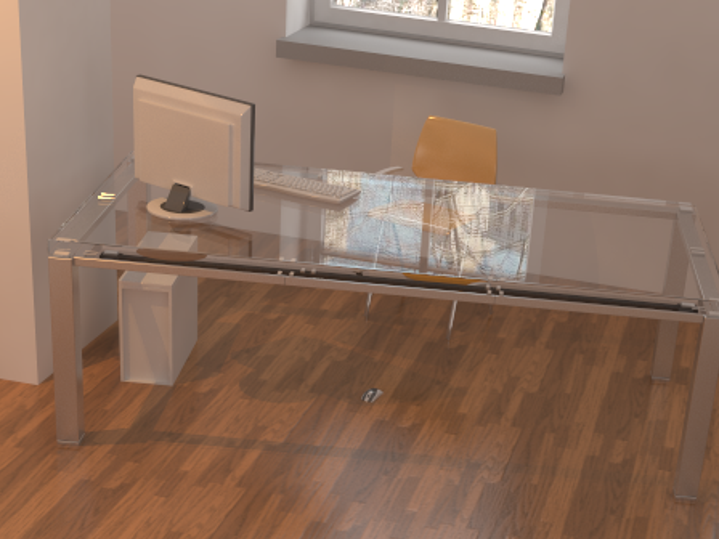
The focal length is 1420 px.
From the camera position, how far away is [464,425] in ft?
17.4

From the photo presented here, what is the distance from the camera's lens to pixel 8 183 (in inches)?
205

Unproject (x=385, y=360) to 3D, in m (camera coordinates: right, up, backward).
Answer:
(0.11, -0.37, -5.85)

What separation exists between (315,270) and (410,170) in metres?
2.20

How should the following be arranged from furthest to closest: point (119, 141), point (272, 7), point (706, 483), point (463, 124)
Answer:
point (119, 141)
point (272, 7)
point (463, 124)
point (706, 483)

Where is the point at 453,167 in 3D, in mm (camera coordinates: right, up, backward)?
(411, 441, -6248)

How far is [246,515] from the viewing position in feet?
15.2

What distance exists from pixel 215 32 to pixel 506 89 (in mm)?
1397

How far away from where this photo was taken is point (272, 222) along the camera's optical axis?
5070 mm

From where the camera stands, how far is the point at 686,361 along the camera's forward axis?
19.7ft

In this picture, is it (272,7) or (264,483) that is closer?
(264,483)

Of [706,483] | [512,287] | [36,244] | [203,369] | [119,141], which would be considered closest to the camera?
[512,287]

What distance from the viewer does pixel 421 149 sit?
631cm

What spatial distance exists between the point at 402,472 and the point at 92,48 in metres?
2.00

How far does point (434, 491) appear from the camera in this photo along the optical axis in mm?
4829

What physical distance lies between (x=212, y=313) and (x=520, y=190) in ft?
4.87

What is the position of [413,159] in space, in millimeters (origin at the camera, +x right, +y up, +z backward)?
(240, 479, -6332)

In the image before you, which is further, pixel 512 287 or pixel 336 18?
pixel 336 18

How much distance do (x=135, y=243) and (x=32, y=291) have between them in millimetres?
730

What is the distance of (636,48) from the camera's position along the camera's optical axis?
20.8 feet

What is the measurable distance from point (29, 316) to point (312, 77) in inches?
80.7

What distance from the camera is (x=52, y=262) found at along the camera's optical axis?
4.79 meters

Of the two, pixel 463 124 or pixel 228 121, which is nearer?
pixel 228 121
